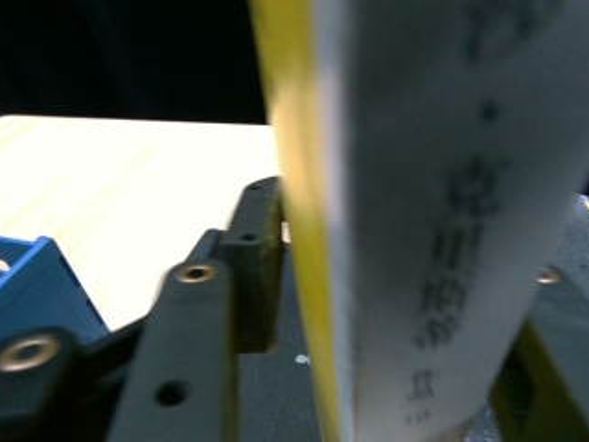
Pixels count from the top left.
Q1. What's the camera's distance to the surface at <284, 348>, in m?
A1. 0.243

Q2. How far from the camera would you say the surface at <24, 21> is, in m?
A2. 1.199

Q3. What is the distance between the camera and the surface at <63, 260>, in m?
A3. 0.214

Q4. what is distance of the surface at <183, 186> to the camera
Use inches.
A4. 15.7

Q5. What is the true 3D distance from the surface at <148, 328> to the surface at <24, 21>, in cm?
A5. 149.2

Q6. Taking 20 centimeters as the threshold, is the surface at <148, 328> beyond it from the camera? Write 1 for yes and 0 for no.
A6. 0

